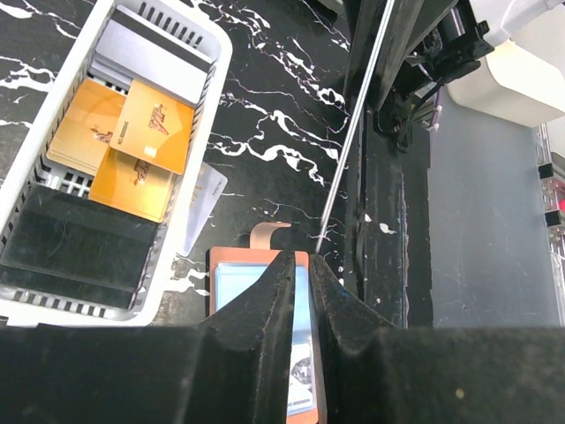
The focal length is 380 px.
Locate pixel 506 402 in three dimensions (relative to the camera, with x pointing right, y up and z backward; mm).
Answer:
(17, -15, -28)

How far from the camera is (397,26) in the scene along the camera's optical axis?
0.112m

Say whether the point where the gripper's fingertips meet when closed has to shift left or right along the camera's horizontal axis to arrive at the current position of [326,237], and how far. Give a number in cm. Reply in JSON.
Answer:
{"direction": "right", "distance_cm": 4.2}

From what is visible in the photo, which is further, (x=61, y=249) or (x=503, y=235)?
(x=503, y=235)

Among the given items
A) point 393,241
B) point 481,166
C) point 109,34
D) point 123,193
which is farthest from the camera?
point 481,166

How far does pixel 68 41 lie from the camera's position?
0.315 m

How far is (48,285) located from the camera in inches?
10.01

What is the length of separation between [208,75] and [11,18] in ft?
0.488

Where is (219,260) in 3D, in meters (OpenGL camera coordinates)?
(-0.054, -0.041, -0.332)

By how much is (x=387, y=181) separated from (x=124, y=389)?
490 mm

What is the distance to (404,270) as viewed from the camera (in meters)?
0.467

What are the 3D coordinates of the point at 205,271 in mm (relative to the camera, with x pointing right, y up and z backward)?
(-65, -51, -331)

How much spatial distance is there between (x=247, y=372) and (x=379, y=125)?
489 mm

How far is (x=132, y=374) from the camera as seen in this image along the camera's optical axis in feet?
0.104

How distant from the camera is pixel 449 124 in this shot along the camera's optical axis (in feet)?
2.026

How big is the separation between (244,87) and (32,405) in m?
0.399

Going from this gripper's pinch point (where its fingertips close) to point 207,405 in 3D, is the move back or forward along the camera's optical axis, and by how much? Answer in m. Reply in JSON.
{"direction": "back", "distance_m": 0.106}

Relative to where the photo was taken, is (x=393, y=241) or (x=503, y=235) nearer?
(x=393, y=241)

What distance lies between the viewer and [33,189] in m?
0.261

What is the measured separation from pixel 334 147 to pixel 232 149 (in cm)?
13.6

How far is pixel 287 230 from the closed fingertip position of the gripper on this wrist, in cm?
23.7

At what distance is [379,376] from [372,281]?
416 millimetres

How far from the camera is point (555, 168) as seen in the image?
772mm

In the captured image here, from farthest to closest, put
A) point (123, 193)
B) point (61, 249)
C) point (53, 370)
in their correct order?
point (123, 193) → point (61, 249) → point (53, 370)

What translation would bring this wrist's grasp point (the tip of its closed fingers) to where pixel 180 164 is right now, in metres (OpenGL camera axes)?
(-0.085, 0.055, -0.150)

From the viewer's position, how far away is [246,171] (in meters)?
0.378
